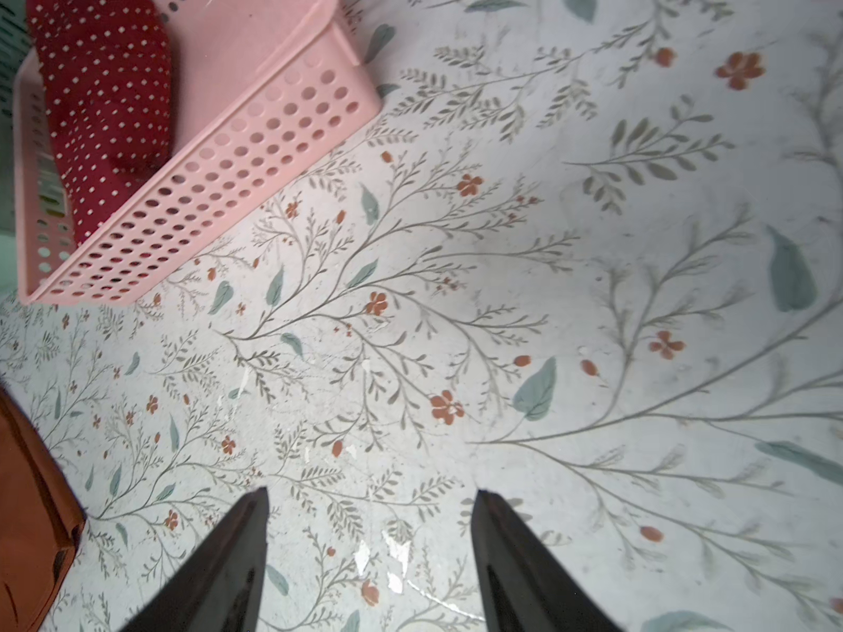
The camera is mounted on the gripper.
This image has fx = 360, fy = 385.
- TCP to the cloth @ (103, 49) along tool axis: 335 millimetres
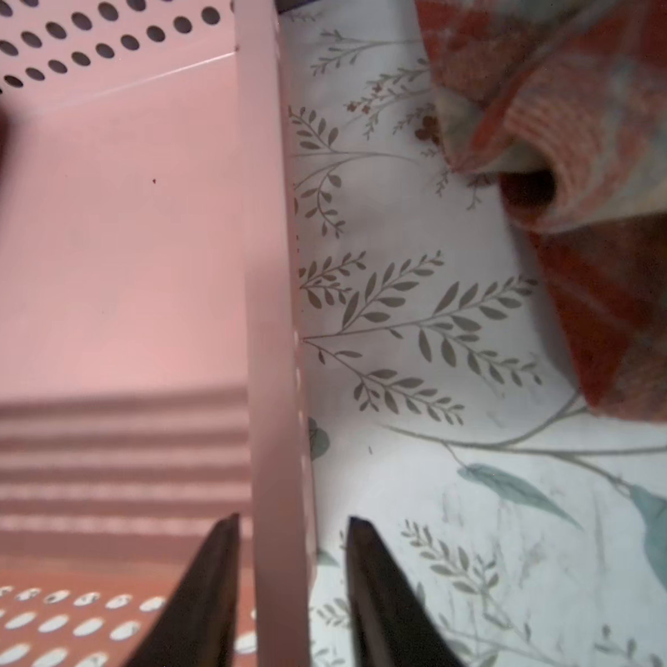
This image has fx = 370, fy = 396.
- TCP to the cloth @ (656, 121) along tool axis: 28 millimetres
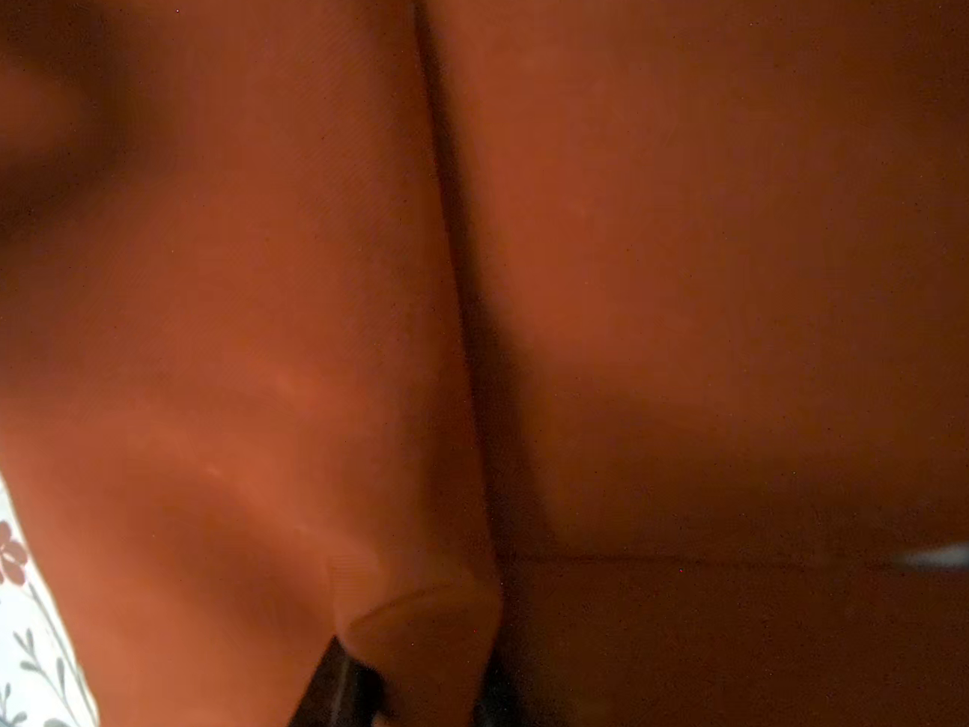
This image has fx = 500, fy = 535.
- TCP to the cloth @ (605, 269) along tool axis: 12 millimetres
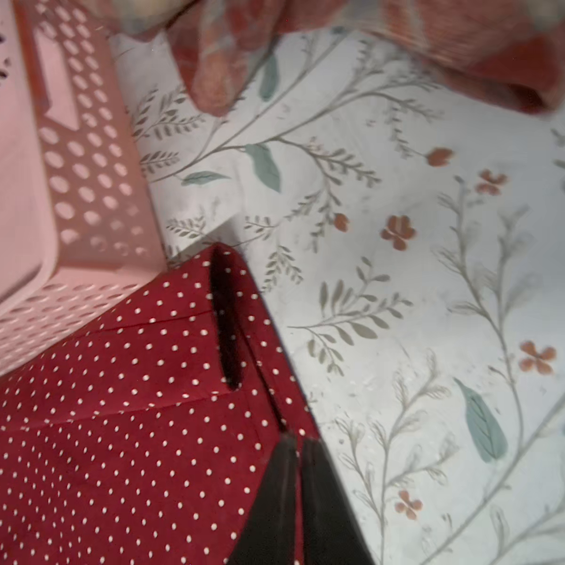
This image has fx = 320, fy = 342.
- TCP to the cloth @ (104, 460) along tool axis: 97 millimetres
